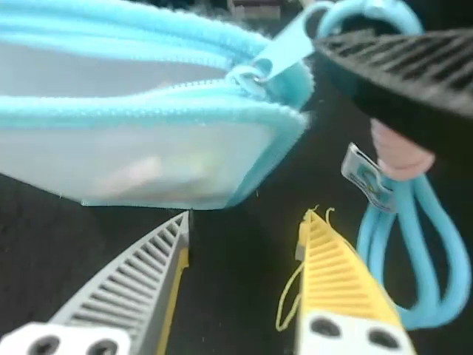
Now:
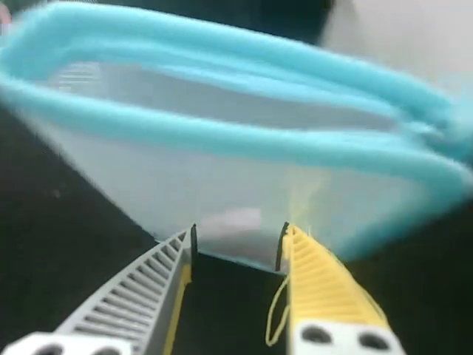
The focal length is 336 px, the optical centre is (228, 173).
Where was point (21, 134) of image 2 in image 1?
out of view
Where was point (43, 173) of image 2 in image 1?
out of view
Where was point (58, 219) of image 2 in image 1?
out of view
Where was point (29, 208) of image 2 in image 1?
out of view
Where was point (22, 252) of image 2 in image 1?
out of view
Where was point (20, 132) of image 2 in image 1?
out of view
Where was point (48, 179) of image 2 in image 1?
out of view
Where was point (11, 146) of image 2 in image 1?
out of view
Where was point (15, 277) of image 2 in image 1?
out of view
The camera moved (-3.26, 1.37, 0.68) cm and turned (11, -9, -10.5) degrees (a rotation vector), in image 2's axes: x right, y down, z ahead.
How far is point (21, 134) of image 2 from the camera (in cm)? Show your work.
In image 1: out of view, so can't triangulate
Estimated depth ≈ 39.4 cm
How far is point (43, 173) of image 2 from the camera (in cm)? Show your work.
In image 1: out of view, so can't triangulate
Estimated depth ≈ 34.9 cm
